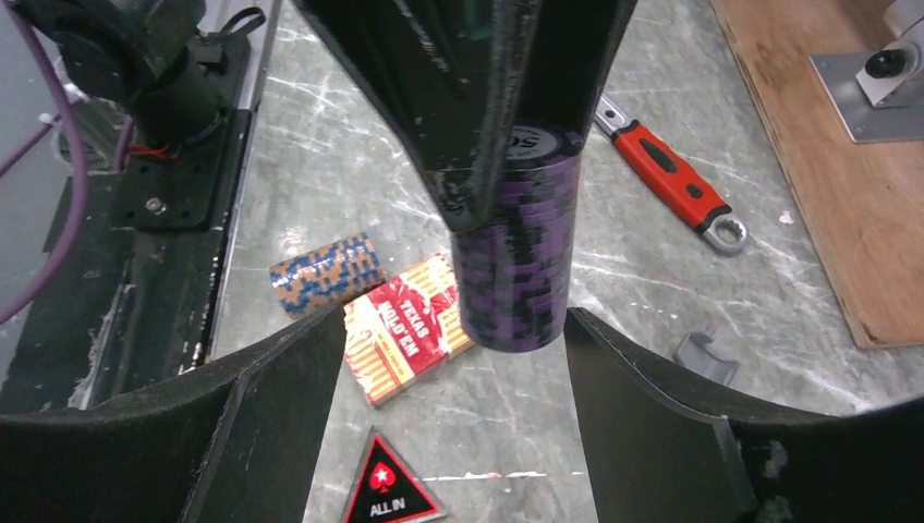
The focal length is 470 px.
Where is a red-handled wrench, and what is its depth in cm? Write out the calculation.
Pixel: (668, 174)
Opposite edges: (654, 190), (684, 160)
Span in the image = sqrt((684 - 654)**2 + (190 - 160)**2) = 42 px
Real span ~ 3.5 cm
Depth = focal length * real span / span in the image = 470 * 3.5 / 42 = 39.2 cm
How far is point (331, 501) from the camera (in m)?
0.284
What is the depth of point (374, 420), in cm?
30.4
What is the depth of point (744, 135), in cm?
41.2
